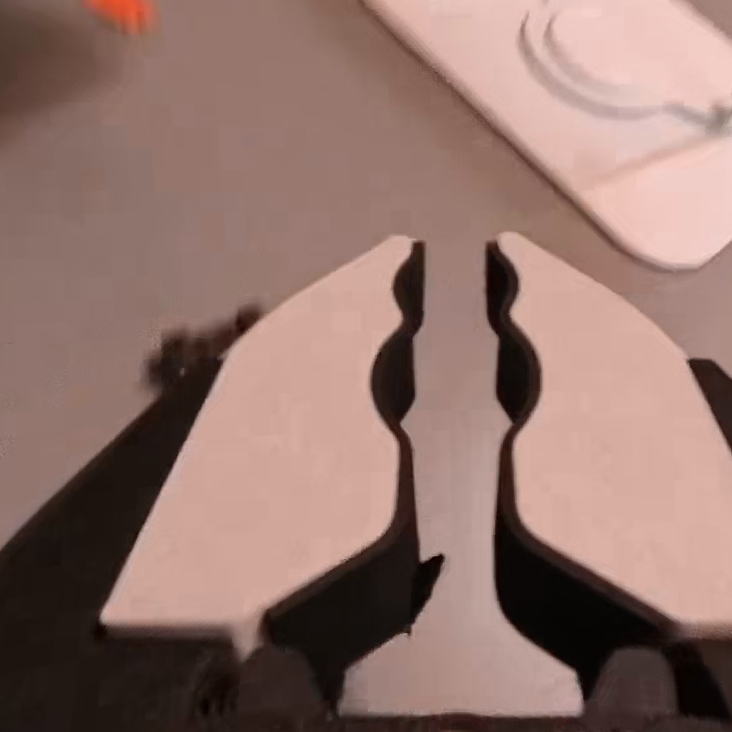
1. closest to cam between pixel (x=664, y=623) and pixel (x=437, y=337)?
pixel (x=664, y=623)
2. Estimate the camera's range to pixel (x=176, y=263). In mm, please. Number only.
247
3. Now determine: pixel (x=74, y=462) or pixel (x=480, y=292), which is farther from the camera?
pixel (x=480, y=292)
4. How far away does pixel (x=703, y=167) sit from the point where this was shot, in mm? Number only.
301
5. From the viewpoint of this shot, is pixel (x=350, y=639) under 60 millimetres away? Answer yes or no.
no
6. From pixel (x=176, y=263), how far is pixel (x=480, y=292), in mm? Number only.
109
